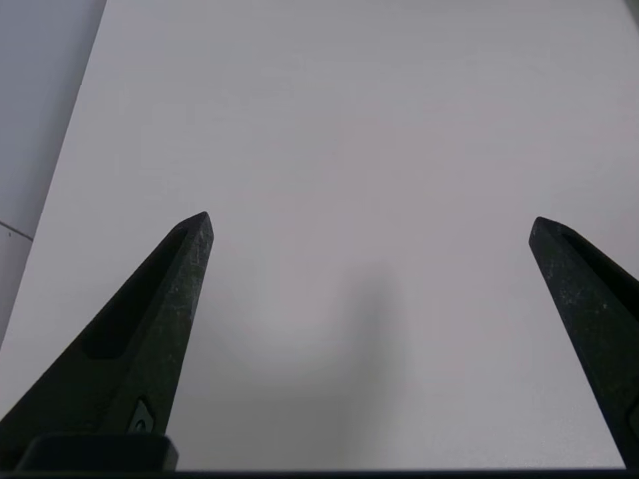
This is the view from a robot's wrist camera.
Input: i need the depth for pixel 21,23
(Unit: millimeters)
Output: 316 millimetres
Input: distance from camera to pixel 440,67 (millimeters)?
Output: 292 millimetres
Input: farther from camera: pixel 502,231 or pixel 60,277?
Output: pixel 60,277
